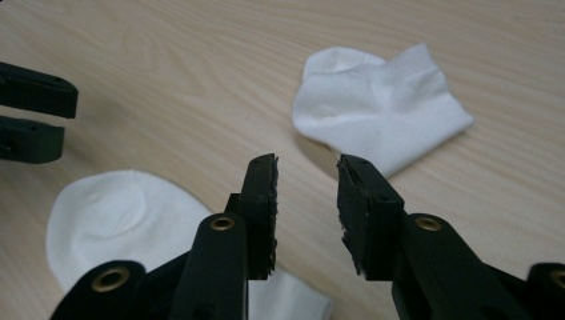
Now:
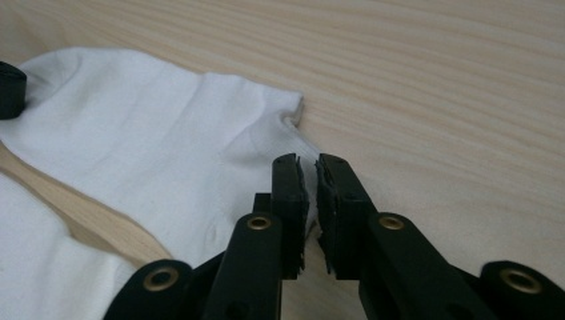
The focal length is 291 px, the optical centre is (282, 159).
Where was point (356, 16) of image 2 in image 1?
[470, 87]
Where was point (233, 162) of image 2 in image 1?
hidden
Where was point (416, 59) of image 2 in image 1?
[527, 135]
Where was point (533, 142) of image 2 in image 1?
out of view
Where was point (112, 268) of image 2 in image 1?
[288, 281]
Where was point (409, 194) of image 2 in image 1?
[526, 254]
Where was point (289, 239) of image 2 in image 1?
on the gripper
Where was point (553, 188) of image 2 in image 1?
out of view
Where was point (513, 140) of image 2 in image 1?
out of view
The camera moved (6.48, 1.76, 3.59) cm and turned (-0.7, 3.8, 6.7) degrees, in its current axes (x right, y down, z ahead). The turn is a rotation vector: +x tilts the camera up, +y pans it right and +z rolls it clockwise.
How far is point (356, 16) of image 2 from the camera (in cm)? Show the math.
Match in image 1: (470, 87)
Lens distortion: small
With the camera's turn undone = (470, 87) rotated by (0.7, -3.8, -6.7) degrees = (435, 66)
Parallax in x = 435 - 356 = 79 px
Pixels from centre = 435 - 282 = 153 px
Depth = (focal length · move right - pixels from centre · move ahead) / parallax = (291 · 6.48 - 153 · 3.59) / 79 = (1885.68 - 549.27) / 79 = 1336.41 / 79 = 16.9 cm
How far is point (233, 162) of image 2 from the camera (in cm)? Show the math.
Match in image 1: hidden, so can't triangulate
Depth by eye ≈ 11.1 cm
